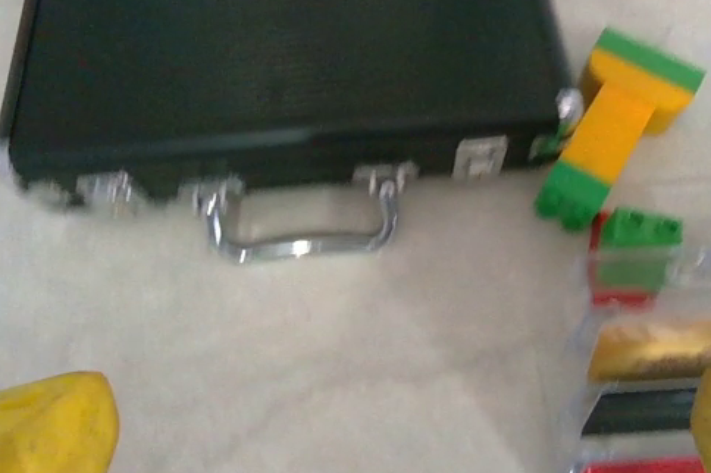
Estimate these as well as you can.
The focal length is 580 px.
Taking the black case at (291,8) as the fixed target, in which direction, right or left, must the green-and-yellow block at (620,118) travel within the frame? Left.
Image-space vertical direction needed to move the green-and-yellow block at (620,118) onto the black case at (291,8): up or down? Up.
